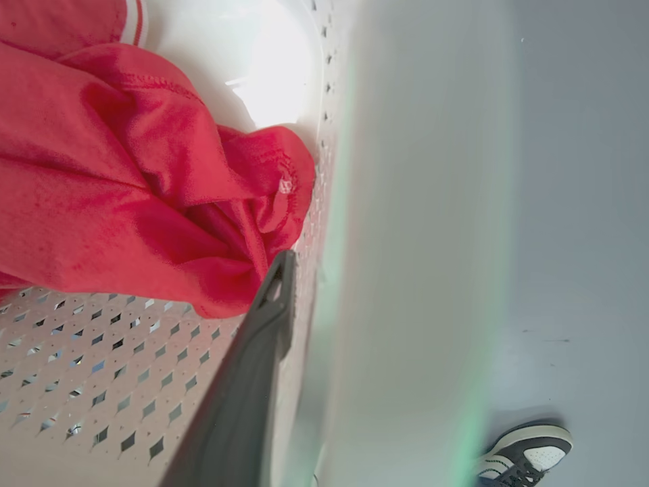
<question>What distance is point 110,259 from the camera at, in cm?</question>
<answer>14.8 centimetres.</answer>
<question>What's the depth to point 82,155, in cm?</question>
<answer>14.6 centimetres.</answer>
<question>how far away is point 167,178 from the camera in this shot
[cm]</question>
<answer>16.1 centimetres.</answer>
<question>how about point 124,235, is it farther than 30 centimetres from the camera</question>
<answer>Nope.</answer>
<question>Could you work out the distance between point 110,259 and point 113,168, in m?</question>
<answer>0.042 metres.</answer>
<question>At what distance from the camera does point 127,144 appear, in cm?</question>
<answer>15.5 centimetres.</answer>
